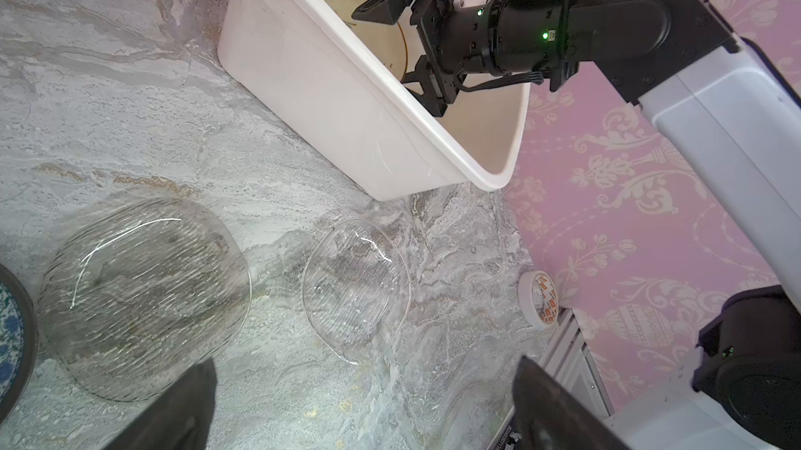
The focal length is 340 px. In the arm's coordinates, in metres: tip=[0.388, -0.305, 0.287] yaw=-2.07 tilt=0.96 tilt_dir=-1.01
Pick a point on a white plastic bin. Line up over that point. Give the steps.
White plastic bin: at (290, 50)
Going straight down, the gripper lands at: (189, 333)
Gap right in the image ~ 0.030 m
Gap up in the image ~ 0.225 m
Image right, in the arm's axes = (cos(yaw), sin(yaw)) = (cos(-2.07), sin(-2.07)) = (-0.479, -0.878)
Image up, in the arm's axes = (-sin(yaw), cos(yaw)) = (0.878, -0.479)
Move = gap right * image right + gap up * image up = 0.030 * (-0.479, -0.878) + 0.225 * (0.878, -0.479) = (0.183, -0.134) m
Target = tip + move = (0.388, -0.305) + (0.183, -0.134) = (0.571, -0.439) m
Length of the move = sqrt(0.183**2 + (-0.134)**2) = 0.227 m
Already lined up (within 0.02 m)? 0.227 >= 0.02, so no
